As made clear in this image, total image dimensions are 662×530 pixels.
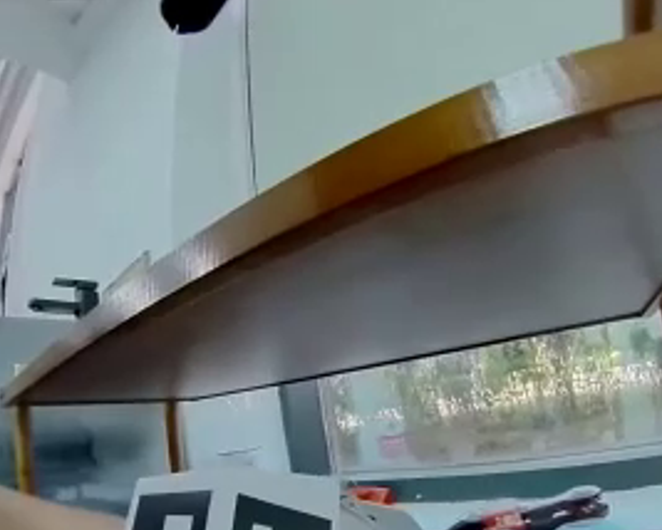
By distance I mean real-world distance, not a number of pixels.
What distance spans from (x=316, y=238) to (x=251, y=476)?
0.083m

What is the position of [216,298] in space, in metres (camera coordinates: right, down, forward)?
(-0.052, 0.014, 0.171)

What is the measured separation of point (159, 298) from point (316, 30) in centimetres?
109.5

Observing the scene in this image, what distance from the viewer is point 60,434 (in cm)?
45.8

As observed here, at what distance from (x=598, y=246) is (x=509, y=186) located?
0.257 feet

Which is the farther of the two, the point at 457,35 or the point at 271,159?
the point at 271,159

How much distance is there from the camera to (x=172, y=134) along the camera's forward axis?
87.7 centimetres

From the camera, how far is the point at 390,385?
2.615 ft

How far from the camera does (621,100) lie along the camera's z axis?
0.074 metres

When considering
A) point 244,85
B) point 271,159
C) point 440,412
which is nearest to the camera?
point 440,412

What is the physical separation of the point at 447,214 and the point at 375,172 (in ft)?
0.102

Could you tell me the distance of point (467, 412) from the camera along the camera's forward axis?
0.680 meters

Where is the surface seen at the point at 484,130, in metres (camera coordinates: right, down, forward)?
(0.037, -0.036, 0.092)

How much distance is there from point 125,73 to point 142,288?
1.512 meters

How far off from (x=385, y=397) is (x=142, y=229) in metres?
0.688

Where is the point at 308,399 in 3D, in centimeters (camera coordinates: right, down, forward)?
(-5.8, 31.7, 85.1)

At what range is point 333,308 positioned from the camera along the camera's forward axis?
20.5 centimetres

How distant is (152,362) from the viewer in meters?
0.276

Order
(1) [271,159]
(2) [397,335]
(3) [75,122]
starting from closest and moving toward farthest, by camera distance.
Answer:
(2) [397,335]
(1) [271,159]
(3) [75,122]

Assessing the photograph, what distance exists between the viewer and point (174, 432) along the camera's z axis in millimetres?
553

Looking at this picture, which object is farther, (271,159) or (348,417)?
(271,159)

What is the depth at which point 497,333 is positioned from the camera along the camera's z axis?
304 millimetres

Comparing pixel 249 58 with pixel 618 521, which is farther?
pixel 249 58
